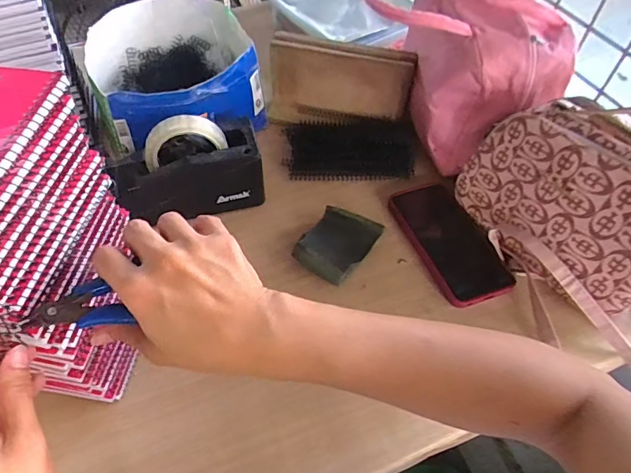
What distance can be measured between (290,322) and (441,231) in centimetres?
45.7

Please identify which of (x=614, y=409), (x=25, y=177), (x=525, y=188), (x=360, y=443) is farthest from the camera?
(x=525, y=188)

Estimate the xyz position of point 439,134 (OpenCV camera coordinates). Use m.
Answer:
(0.155, -0.129, 0.583)

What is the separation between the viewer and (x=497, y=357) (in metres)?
0.29

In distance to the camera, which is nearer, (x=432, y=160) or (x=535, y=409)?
(x=535, y=409)

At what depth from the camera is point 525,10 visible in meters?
0.51

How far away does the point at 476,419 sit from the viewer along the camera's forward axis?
293mm

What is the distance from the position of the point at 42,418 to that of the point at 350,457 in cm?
29.0

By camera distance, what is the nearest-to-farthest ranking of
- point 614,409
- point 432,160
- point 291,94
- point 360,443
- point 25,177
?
point 25,177 → point 614,409 → point 360,443 → point 432,160 → point 291,94

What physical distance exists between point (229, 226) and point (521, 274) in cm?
34.8

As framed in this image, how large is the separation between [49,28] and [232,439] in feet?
1.61

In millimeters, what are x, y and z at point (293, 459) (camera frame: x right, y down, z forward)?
(-21, 201, 403)

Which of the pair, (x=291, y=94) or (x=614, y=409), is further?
(x=291, y=94)

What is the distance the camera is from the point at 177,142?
515 mm

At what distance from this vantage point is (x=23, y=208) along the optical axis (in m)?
0.26

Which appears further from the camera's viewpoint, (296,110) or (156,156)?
(296,110)

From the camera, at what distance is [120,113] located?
515mm

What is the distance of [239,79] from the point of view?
555mm

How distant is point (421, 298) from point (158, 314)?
344mm

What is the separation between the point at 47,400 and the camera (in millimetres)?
412

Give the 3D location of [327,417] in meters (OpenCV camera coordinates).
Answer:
(0.010, 0.170, 0.424)

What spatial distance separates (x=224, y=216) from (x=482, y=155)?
31.7 centimetres

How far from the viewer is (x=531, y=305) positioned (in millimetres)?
505
